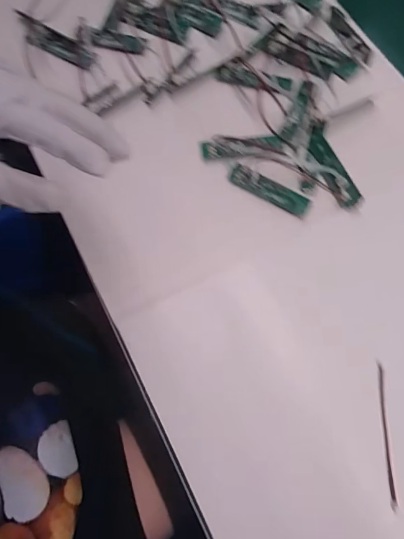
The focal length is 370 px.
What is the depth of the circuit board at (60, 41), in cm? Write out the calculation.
Opposite edges: (19, 20), (96, 57)
Real span ≈ 9.3 cm
Apparent span = √((96 - 19)² + (57 - 20)²) = 85 px
Distance from the camera = focal length × real span / apparent span = 370 × 9.3 / 85 = 40.5 cm
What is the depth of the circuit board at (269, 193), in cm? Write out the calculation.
Opposite edges: (229, 170), (307, 210)
Real span ≈ 8.4 cm
Apparent span = √((307 - 229)² + (210 - 170)²) = 88 px
Distance from the camera = focal length × real span / apparent span = 370 × 8.4 / 88 = 35.3 cm
